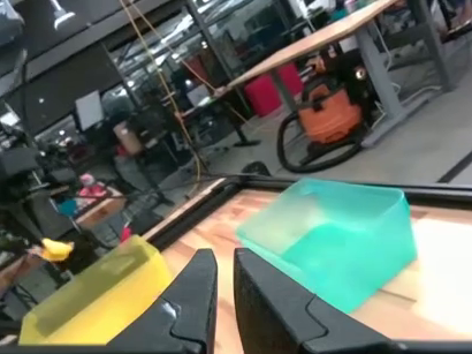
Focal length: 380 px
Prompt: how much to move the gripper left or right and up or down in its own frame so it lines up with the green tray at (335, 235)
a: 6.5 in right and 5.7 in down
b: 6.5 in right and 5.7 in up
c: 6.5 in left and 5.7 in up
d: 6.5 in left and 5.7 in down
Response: a: 6.5 in right and 5.7 in down

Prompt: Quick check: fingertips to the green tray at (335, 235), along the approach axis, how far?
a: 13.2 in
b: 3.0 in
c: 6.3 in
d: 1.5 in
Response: a: 13.2 in

